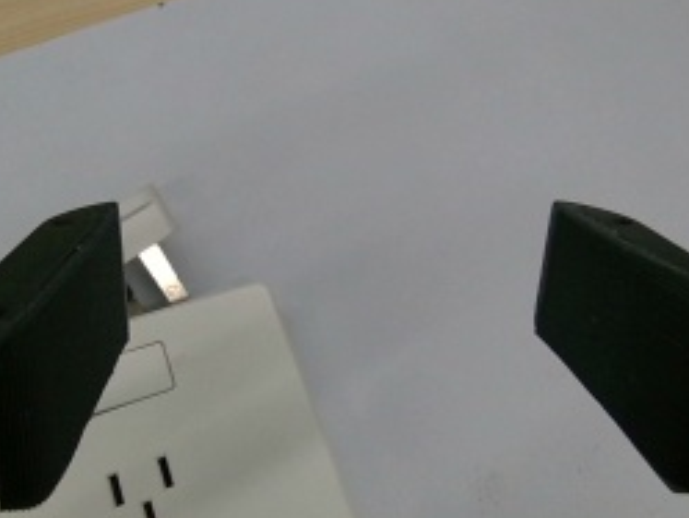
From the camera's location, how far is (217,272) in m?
0.201

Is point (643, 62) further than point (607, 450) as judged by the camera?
Yes

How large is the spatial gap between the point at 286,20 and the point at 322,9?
17 millimetres

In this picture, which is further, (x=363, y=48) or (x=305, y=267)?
(x=363, y=48)

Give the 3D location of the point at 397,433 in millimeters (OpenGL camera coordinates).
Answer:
(16, -54, -192)

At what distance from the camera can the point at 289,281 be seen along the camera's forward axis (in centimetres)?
20.4

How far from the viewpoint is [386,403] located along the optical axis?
195mm

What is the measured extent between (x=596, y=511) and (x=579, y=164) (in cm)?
12.6

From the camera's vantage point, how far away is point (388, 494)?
184 millimetres

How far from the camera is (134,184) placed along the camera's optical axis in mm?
208

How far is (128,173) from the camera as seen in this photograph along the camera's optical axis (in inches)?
8.22

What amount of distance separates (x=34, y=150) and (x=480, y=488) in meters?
0.188

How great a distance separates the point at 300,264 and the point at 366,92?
79 mm

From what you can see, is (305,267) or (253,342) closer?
(253,342)

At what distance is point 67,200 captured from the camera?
0.201m

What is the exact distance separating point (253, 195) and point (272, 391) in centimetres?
7.8

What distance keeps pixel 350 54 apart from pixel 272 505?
0.175 m

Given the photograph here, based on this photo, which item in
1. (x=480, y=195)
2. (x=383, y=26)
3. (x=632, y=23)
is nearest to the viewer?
(x=480, y=195)

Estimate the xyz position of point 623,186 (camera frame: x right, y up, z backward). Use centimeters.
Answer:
(10.9, 2.9, -24.4)

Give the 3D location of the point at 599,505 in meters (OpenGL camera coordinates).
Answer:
(0.078, -0.076, -0.195)

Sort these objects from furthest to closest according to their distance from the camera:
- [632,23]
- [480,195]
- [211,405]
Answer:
[632,23], [480,195], [211,405]

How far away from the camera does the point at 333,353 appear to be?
0.198 m

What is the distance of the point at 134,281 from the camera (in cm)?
17.9
